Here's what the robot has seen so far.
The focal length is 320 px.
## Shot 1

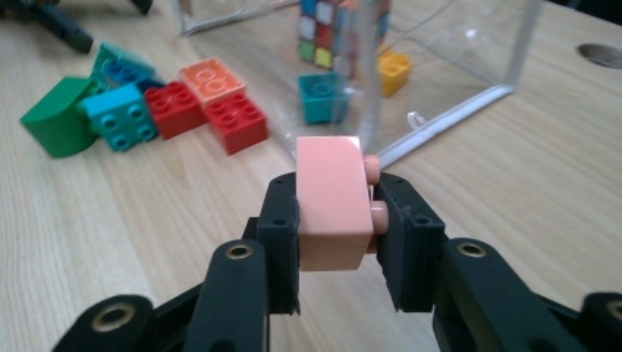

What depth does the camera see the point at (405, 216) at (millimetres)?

~75 millimeters.

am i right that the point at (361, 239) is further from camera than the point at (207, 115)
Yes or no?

No.

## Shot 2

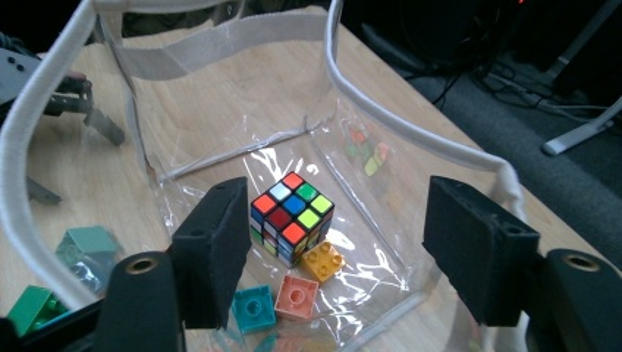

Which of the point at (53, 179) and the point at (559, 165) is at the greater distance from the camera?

The point at (559, 165).

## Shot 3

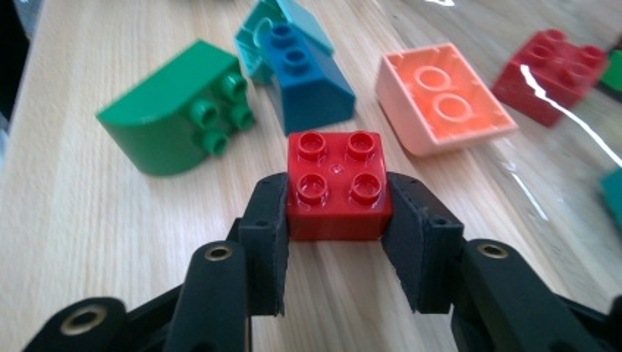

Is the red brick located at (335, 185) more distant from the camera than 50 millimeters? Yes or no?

Yes.

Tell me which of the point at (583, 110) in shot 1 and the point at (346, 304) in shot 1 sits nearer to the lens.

The point at (346, 304) in shot 1.

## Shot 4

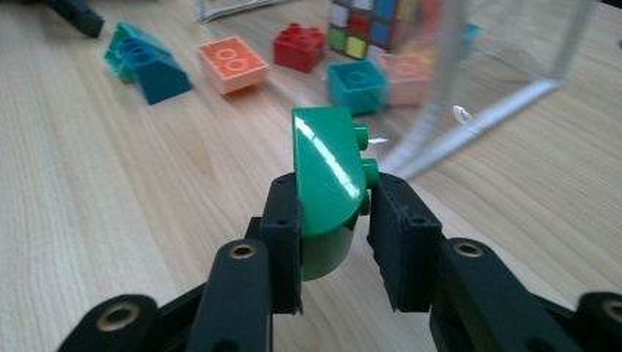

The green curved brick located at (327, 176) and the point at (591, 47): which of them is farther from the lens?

The point at (591, 47).

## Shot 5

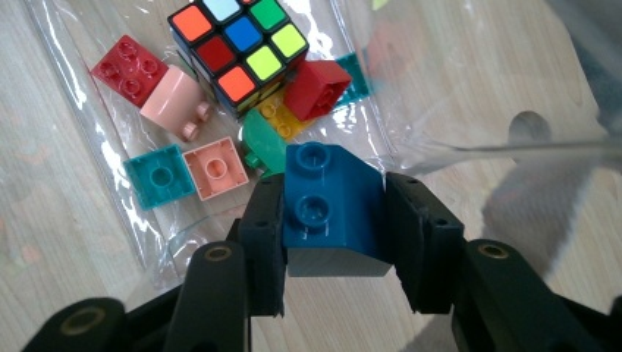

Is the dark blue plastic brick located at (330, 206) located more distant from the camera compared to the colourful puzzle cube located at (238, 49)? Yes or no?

No.

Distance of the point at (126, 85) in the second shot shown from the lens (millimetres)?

~224 millimeters.

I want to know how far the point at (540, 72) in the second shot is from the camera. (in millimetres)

~1872 millimeters.

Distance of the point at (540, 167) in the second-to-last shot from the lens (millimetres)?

~192 millimeters.

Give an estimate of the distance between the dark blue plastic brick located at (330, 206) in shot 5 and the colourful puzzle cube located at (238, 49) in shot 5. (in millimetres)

~127 millimeters.

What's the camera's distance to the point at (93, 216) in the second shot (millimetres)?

~314 millimeters.

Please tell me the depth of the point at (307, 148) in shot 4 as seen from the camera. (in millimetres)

~97 millimeters.

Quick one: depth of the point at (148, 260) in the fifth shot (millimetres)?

~210 millimeters.

